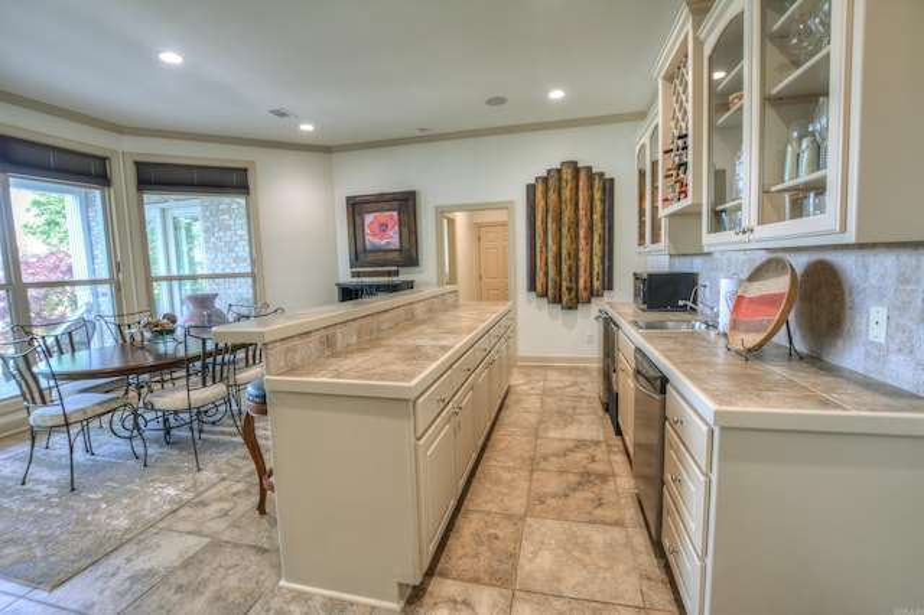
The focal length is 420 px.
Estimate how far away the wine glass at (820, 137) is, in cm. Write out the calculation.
Endpoints: (820, 96), (820, 169)
Actual size ≈ 24.2 cm
Size in the image = 169 − 96 = 73 px
Depth = focal length × actual size ÷ size in the image = 420 × 24.2 ÷ 73 = 139.2 cm
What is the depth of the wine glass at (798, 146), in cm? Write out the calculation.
Endpoints: (802, 120), (789, 181)
Actual size ≈ 23.3 cm
Size in the image = √((802 − 789)² + (181 − 120)²) = 62 px
Depth = focal length × actual size ÷ size in the image = 420 × 23.3 ÷ 62 = 157.8 cm
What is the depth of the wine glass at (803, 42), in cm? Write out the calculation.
Endpoints: (802, 15), (802, 63)
Actual size ≈ 17.2 cm
Size in the image = 63 − 15 = 48 px
Depth = focal length × actual size ÷ size in the image = 420 × 17.2 ÷ 48 = 150.5 cm
